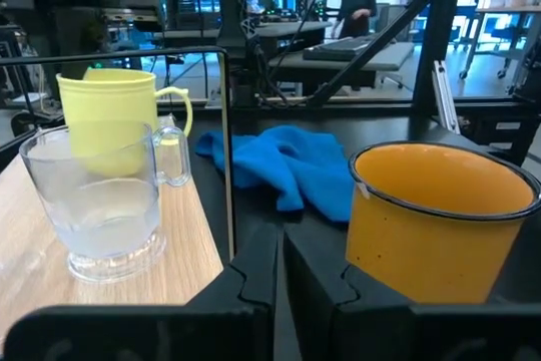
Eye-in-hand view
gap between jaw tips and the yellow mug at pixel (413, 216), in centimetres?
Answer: approx 11cm
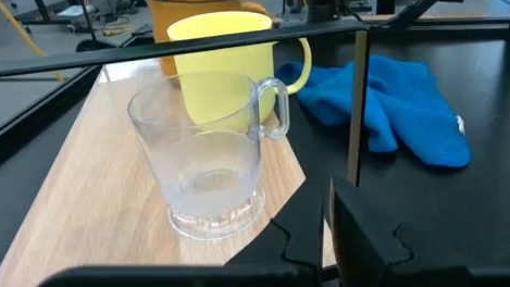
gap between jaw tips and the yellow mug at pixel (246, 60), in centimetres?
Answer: approx 20cm
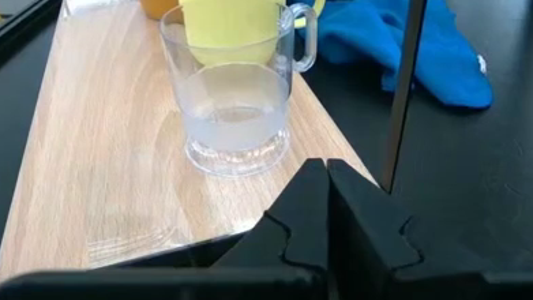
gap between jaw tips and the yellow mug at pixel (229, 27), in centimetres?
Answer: approx 18cm
